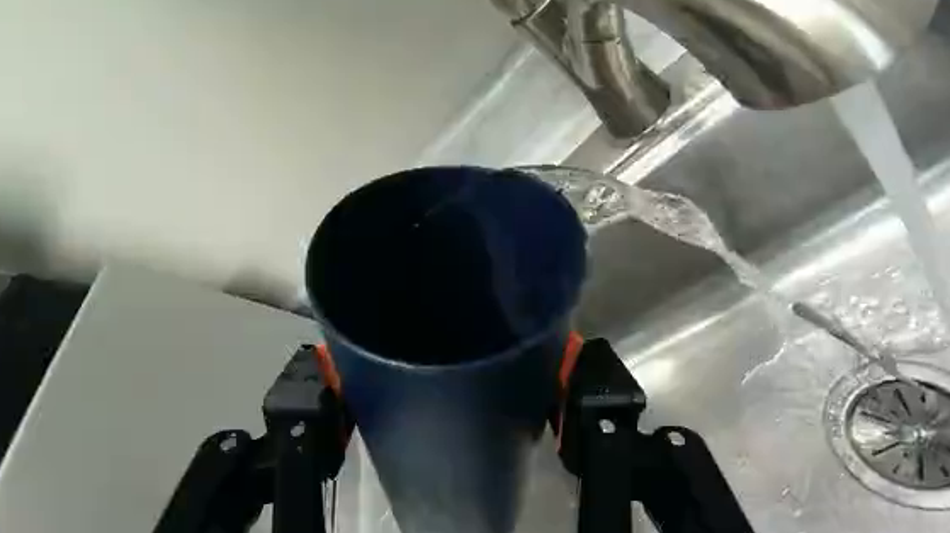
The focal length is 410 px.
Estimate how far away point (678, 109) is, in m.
0.335
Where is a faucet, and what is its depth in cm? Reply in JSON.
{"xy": [794, 5], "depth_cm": 10.9}
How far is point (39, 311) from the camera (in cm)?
41.4
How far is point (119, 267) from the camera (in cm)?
45.6
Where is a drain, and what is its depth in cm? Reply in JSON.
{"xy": [903, 435], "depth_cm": 32.7}
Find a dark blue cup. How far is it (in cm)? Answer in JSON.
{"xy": [446, 270], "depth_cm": 15.4}
